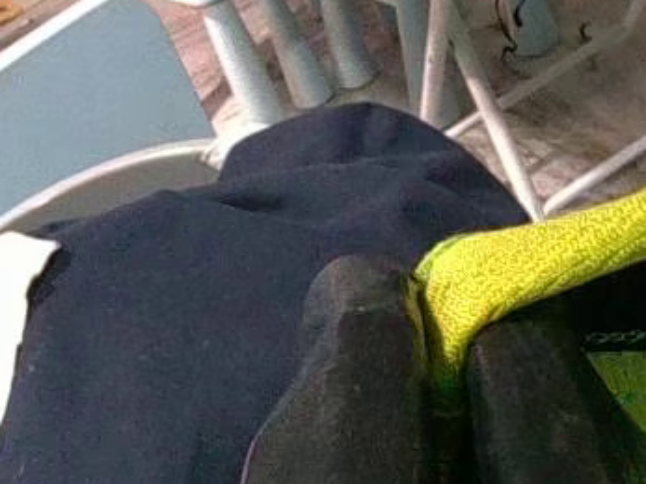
1. Estimate depth: the point at [492, 332]. Give it in centimeters.
Its depth is about 7cm.
2. Say the depth of the point at [252, 268]. Give it in centimeters.
Around 31cm.
3. Distance from the point at [492, 332] to the point at [414, 127] in centimeters?
I get 36cm.
4. Does the point at [414, 127] lie beyond 90cm of the camera? True or false?
false
